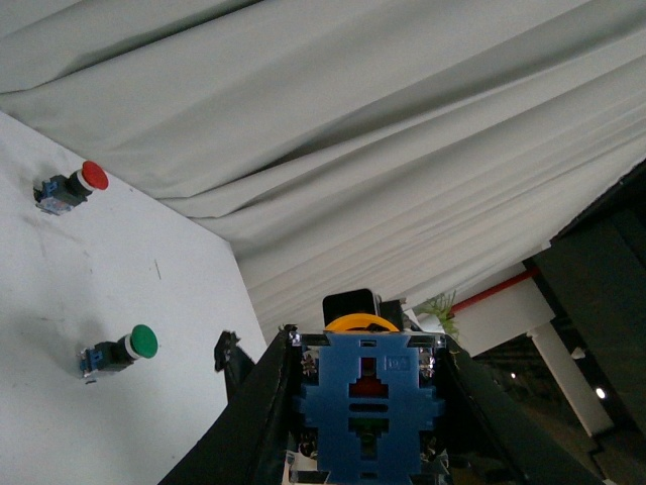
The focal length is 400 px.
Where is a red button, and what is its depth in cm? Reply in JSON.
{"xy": [72, 187], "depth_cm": 47.3}
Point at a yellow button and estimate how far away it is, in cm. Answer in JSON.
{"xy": [365, 404], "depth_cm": 8.4}
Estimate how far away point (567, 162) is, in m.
1.309
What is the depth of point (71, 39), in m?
0.416
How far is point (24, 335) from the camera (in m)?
0.382
